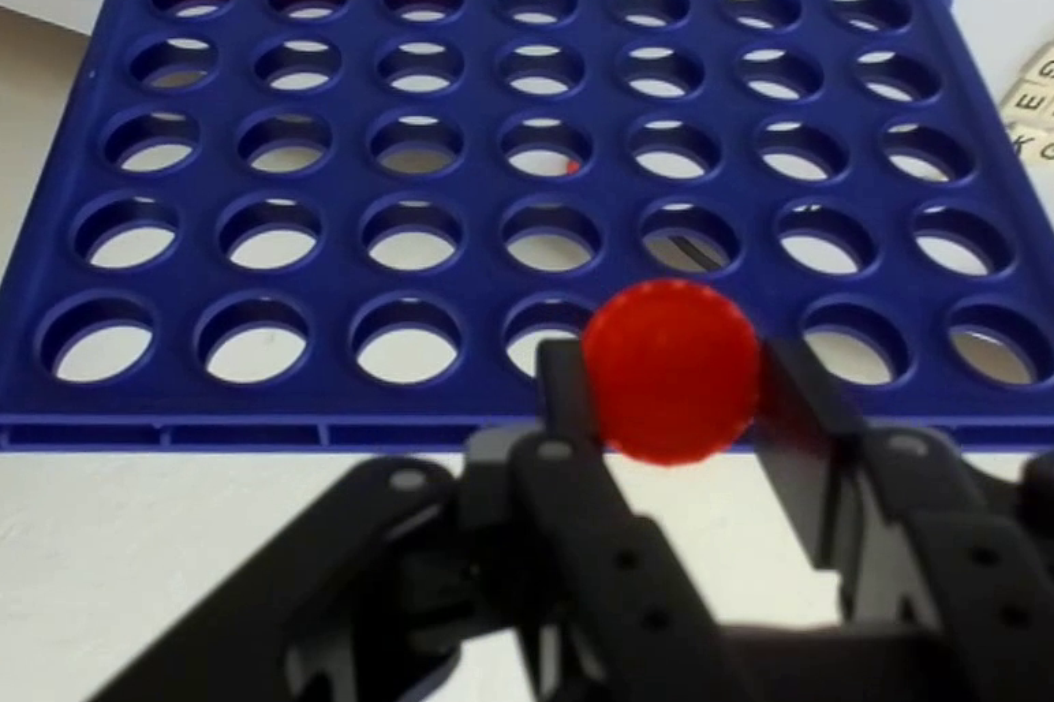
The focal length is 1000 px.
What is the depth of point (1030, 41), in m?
0.44
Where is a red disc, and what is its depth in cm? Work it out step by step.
Location: (669, 372)
Endpoints: (659, 279), (691, 463)
Size in pixels = sqrt((691 - 659)**2 + (463 - 279)**2) = 187 px
Physical size ~ 3.2 cm
Depth = focal length * physical size / size in pixels = 1000 * 3.2 / 187 = 17.1 cm
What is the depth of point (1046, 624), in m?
0.09
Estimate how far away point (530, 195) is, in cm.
25.6
